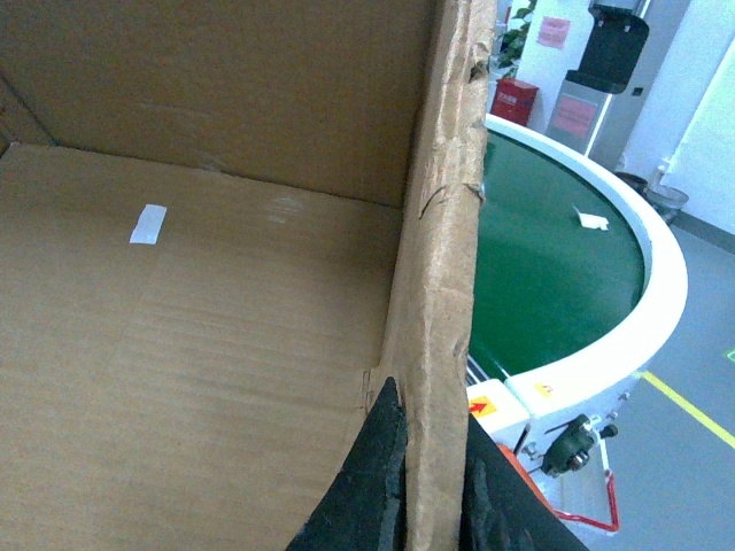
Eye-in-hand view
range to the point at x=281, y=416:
25 cm.
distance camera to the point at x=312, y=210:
31 cm.
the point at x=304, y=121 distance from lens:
27 cm.
